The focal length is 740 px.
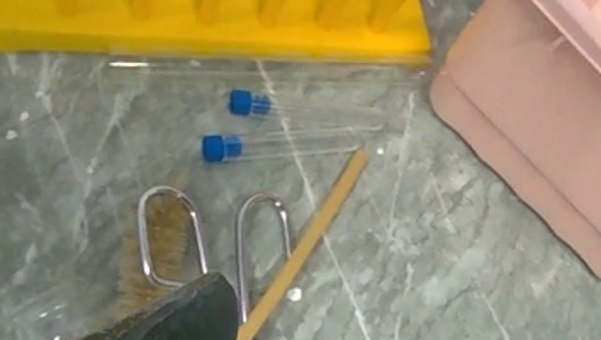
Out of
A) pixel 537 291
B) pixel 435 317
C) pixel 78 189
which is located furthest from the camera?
pixel 537 291

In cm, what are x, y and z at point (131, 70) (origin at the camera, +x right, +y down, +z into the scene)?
(-8.0, -4.8, 38.8)

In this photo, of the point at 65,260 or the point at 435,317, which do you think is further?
the point at 435,317

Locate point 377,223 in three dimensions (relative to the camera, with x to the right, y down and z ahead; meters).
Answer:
(0.043, 0.029, 0.395)

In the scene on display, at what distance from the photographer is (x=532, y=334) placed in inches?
15.60

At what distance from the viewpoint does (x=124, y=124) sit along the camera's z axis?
1.234 ft

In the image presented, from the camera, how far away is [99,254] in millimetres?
348

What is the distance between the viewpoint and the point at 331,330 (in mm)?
364

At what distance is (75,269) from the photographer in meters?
0.342

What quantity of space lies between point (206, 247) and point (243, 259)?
0.065ft

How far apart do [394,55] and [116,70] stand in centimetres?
15.3

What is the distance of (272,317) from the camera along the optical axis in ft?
1.176

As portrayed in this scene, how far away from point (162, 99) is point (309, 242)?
10.2 cm

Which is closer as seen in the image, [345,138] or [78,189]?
[78,189]

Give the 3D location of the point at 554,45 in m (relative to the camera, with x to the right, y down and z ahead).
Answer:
(0.112, -0.056, 0.312)

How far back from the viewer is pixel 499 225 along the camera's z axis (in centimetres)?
41.8

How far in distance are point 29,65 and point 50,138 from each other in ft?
0.124

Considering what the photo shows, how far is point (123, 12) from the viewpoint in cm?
38.4

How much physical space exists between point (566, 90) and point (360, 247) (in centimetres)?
13.4

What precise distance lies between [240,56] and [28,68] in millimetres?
101

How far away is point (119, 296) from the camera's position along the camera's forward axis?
34.0cm

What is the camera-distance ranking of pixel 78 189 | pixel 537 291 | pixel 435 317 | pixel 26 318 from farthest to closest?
1. pixel 537 291
2. pixel 435 317
3. pixel 78 189
4. pixel 26 318

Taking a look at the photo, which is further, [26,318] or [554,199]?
[554,199]
